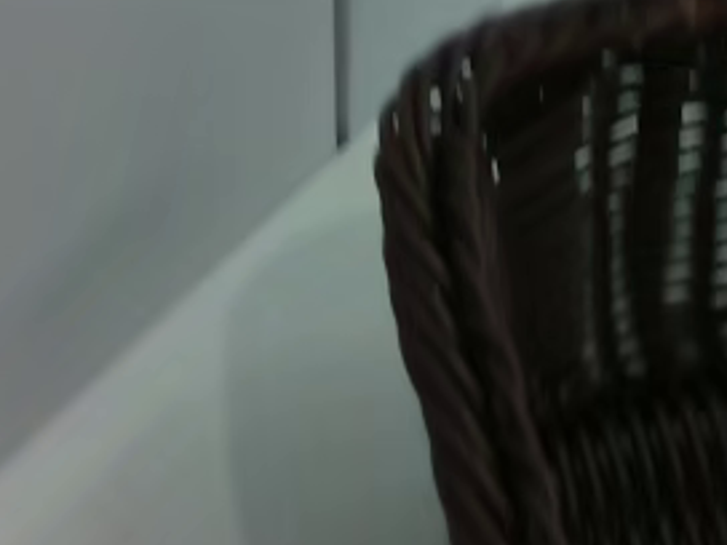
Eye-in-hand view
Please tell me whether the spot at pixel (124, 86) or the spot at pixel (217, 241) is farther from the camera. Answer in a sentence. -> Checking the spot at pixel (124, 86) against the spot at pixel (217, 241), the farther from the camera turns out to be the spot at pixel (217, 241).
Please tell me whether the spot at pixel (94, 41) or the spot at pixel (156, 450) is farther from the camera. Answer in a sentence. -> Checking the spot at pixel (94, 41) against the spot at pixel (156, 450), the farther from the camera turns out to be the spot at pixel (156, 450).
what is distance of the spot at pixel (327, 38) to the camera
Round it. Answer in a sentence. -> The spot at pixel (327, 38) lies at roughly 37 cm from the camera.
How distant is the spot at pixel (124, 86) from the spot at pixel (404, 492)? Round it. Answer in a sentence. -> The spot at pixel (404, 492) and the spot at pixel (124, 86) sit about 12 cm from each other.
Tell me the distance from the viewpoint to the spot at pixel (404, 492). Round it. Answer in a sentence. -> In camera coordinates, the spot at pixel (404, 492) has a depth of 38 cm.
What distance separates the spot at pixel (327, 38) from the spot at pixel (217, 241)? Round it. Answer in a sentence. -> The spot at pixel (327, 38) and the spot at pixel (217, 241) sit about 6 cm from each other.
What's the camera's distance to the spot at pixel (709, 305)? Round it. Answer in a sentence. -> Seen from the camera, the spot at pixel (709, 305) lies at a depth of 39 cm.
What's the 3D distance the spot at pixel (156, 450) to the spot at pixel (94, 41)? Round it. Answer in a sentence. -> A straight line from the spot at pixel (156, 450) to the spot at pixel (94, 41) would be 11 cm long.
